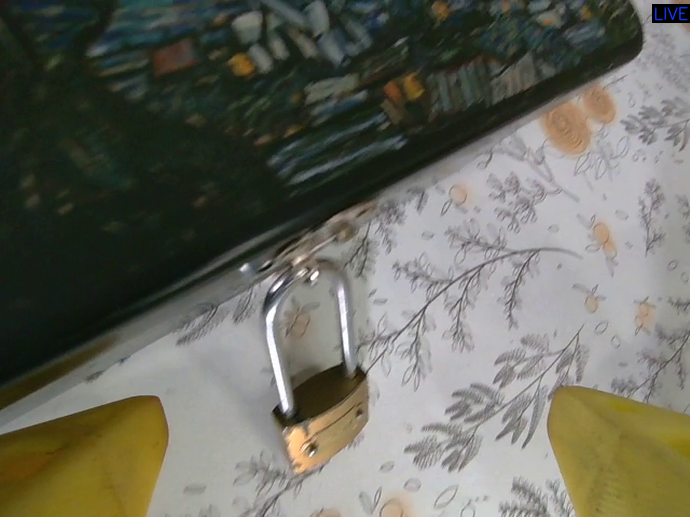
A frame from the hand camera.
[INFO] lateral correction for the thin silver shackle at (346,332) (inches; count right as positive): -0.1
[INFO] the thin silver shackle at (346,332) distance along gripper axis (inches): 2.0
